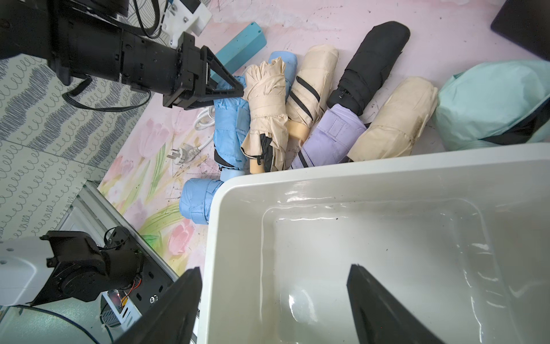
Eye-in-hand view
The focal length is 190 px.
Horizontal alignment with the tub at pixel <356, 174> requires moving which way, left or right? right
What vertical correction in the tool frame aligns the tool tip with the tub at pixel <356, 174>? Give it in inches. up by 0.4 in
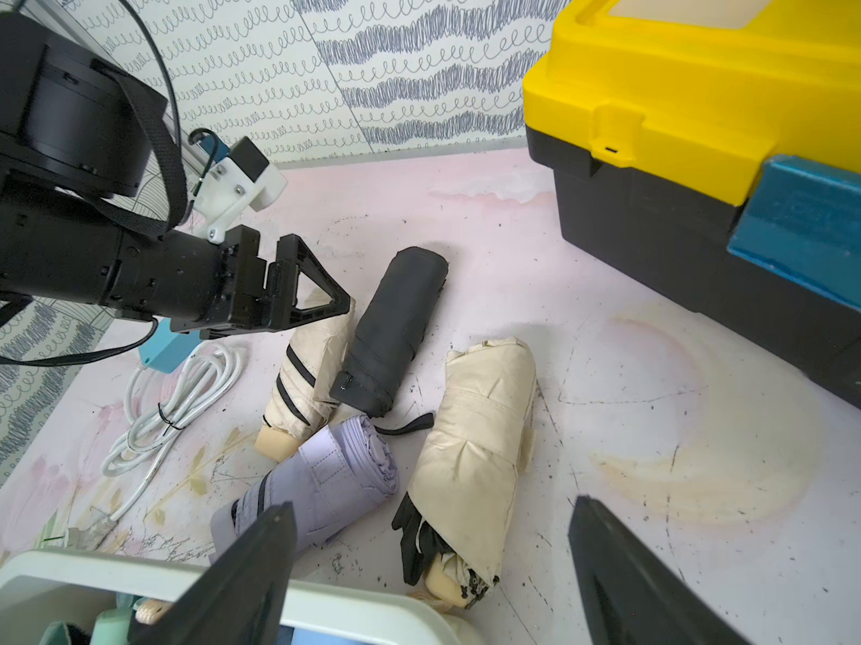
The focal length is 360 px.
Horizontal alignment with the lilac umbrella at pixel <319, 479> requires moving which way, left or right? left
